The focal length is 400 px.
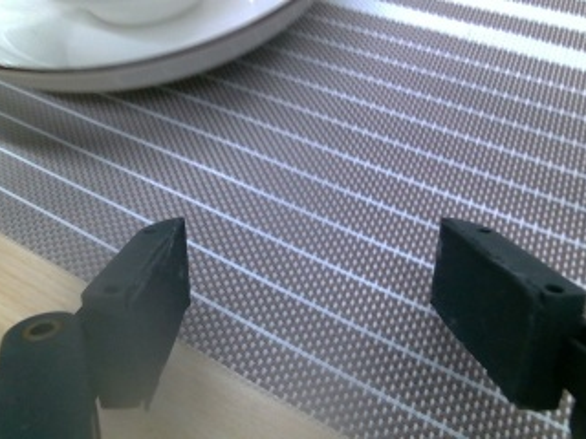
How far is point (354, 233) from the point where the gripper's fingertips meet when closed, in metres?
0.018

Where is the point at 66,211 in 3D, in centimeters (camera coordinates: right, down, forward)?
(-7.5, -0.3, 12.8)

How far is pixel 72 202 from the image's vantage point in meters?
0.130

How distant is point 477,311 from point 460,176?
6.4 cm

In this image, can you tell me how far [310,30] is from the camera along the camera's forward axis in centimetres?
16.9

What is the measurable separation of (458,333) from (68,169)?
13.2 cm

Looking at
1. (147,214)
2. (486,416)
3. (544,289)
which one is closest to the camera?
(544,289)

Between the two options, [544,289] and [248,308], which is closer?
[544,289]

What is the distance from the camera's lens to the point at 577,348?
6.4 cm

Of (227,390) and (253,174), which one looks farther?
(253,174)

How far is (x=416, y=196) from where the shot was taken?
5.05 inches

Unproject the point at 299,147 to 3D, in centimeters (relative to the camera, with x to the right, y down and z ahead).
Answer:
(0.2, -2.5, 13.9)

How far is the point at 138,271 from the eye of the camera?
69 mm

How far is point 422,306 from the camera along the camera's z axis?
0.111 m

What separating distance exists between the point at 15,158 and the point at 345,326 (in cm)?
12.9

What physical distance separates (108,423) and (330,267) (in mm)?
68

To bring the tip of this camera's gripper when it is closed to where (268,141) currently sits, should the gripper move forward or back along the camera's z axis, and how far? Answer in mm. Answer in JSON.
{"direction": "forward", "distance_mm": 27}

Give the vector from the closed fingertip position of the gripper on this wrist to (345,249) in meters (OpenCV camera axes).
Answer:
(0.012, 0.003, 0.007)

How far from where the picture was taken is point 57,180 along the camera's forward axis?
0.440ft

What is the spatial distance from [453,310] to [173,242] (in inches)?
2.43

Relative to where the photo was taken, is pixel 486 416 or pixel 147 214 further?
pixel 147 214

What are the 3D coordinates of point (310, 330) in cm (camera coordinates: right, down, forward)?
(0.5, 3.0, 10.9)

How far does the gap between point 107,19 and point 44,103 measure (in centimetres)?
4.4

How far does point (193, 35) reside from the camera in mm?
160

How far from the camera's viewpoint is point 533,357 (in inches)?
2.66

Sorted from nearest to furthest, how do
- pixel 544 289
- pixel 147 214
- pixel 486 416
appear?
pixel 544 289 < pixel 486 416 < pixel 147 214

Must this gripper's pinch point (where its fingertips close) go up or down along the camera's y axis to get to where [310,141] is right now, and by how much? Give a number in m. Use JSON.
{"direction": "up", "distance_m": 0.033}
